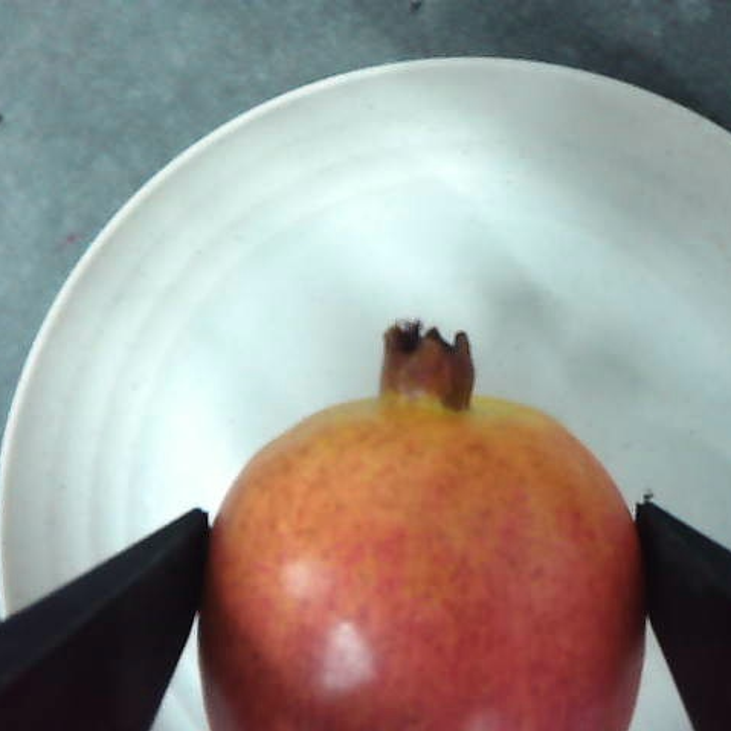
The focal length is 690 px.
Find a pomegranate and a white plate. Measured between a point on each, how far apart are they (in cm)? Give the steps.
Pomegranate: at (425, 566), depth ≈ 9.2 cm
White plate: at (684, 246), depth ≈ 15.8 cm
Gap in the image plane ≈ 8.0 cm
Depth gap = 15.8 - 9.2 = 6.6 cm
Total distance = sqrt(gap in the image plane^2 + depth gap^2) = sqrt(8.0^2 + 6.6^2) = 10.4 cm
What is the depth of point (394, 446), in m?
0.104
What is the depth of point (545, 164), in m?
0.158
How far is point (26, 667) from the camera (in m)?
0.075
